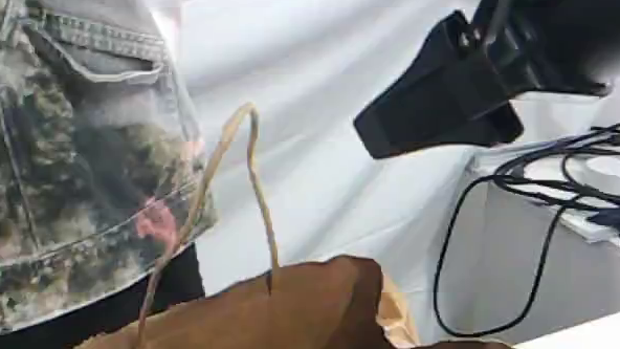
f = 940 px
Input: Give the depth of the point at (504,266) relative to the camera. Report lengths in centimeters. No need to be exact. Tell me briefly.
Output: Depth: 169 cm.
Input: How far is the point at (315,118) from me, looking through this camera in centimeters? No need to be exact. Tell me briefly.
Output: 136 cm or so.
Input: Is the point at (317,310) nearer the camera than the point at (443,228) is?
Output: yes
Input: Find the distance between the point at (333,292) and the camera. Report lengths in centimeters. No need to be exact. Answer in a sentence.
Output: I'd say 43 cm.
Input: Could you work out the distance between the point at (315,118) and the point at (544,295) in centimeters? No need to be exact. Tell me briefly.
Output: Approximately 53 cm.
